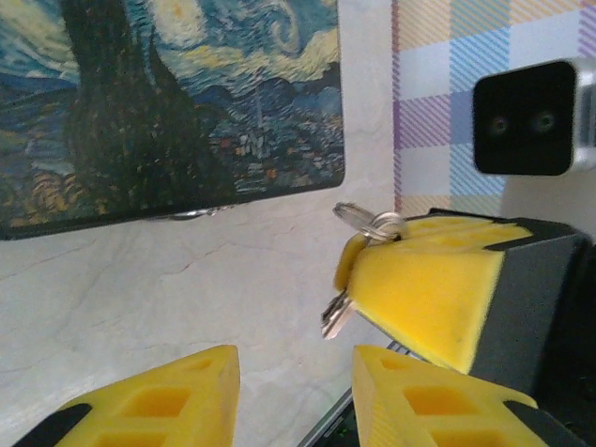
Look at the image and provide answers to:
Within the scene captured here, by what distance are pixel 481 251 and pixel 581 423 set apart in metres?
0.067

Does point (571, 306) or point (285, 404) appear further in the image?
point (285, 404)

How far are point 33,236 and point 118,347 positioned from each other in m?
0.140

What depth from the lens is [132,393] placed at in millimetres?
67

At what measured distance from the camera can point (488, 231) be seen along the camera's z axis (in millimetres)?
119

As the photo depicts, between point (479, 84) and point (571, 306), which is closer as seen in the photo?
point (571, 306)

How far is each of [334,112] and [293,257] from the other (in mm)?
169

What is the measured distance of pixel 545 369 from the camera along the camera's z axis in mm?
123

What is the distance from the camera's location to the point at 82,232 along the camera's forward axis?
0.697 feet

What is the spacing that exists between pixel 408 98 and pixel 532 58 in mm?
195

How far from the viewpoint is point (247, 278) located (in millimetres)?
333

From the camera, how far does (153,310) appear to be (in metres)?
0.253

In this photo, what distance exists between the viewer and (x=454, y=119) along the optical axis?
643mm

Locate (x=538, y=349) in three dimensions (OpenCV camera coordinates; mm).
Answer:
(74, 39, 114)

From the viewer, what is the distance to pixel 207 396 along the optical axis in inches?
2.56

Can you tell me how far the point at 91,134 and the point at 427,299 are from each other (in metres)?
0.126

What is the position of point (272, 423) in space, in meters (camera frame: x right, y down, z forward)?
(-0.026, 0.204, 0.373)

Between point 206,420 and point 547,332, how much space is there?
0.109 meters

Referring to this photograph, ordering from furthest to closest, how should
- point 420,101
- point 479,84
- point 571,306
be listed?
point 420,101
point 479,84
point 571,306

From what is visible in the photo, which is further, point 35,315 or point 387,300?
point 35,315

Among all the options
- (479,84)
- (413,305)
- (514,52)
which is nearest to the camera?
(413,305)

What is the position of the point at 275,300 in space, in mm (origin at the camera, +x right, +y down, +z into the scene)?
(-23, 77, 369)

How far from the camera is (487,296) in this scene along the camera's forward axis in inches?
3.77
